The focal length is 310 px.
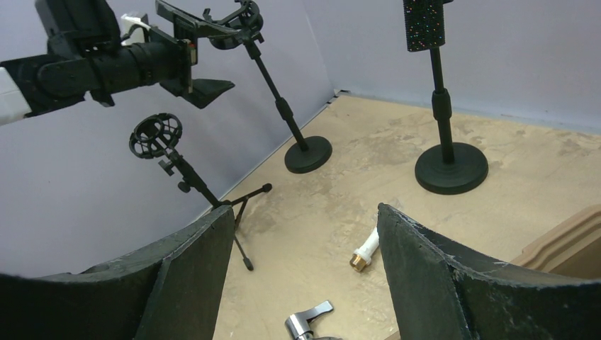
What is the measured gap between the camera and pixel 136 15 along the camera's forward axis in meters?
0.48

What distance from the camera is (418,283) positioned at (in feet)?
0.32

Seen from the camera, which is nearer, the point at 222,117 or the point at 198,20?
the point at 198,20

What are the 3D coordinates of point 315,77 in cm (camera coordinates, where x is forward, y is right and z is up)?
(84.5, 2.4, 26.5)

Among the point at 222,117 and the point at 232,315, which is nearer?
the point at 232,315

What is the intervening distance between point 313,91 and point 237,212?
410 mm

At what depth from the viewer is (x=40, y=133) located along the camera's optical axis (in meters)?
0.52

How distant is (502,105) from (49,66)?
0.68 meters

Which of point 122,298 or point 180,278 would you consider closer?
point 122,298

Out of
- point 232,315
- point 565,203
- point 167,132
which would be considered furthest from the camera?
point 167,132

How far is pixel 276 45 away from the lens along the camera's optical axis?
74.8 cm

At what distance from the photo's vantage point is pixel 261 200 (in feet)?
2.10

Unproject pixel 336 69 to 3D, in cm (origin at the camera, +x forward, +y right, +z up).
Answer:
(83.1, 8.1, 28.4)

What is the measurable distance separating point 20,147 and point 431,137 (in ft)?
2.37

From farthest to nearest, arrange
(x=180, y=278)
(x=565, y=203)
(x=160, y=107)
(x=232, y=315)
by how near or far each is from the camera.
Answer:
(x=160, y=107) > (x=232, y=315) > (x=565, y=203) > (x=180, y=278)

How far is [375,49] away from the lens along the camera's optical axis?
2.262ft

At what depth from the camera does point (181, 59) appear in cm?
44.0

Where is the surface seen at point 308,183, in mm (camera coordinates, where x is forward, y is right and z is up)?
(621, 5, -19)

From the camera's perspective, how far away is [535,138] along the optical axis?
0.48m

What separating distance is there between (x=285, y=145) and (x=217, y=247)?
2.086 ft

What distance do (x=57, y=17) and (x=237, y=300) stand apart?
1.434ft

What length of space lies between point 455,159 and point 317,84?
1.560ft

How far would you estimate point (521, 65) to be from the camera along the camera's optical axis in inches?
19.31
